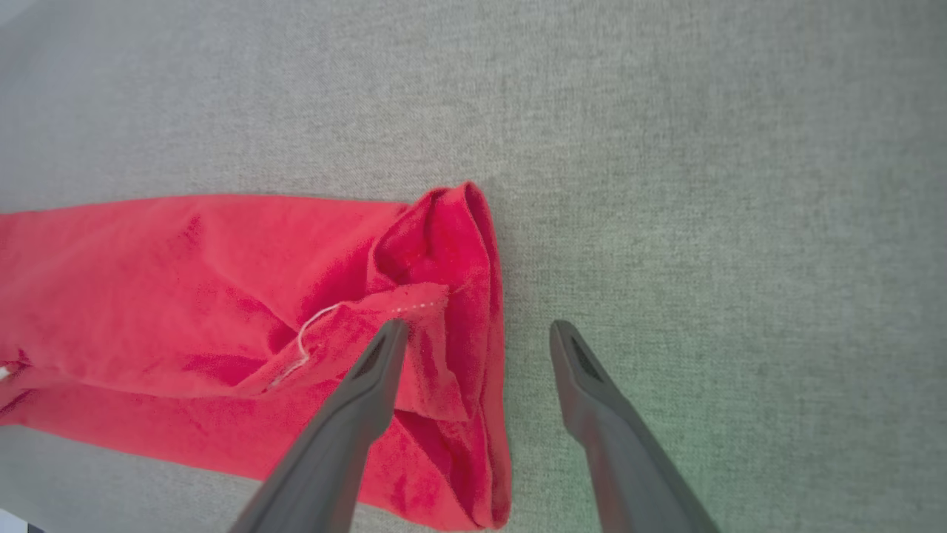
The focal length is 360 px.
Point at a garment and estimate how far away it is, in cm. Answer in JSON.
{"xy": [166, 289], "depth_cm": 16.5}
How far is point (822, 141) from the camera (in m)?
0.112
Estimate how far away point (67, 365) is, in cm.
18.0
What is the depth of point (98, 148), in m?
0.221
